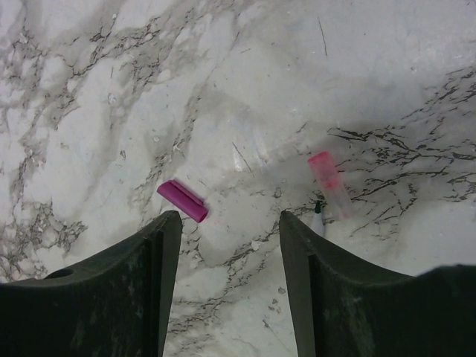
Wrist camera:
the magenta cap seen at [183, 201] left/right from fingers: Left: 3.6cm.
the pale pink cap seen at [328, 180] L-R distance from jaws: Right: 5.7cm.
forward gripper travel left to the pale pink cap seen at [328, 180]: 2.8cm.
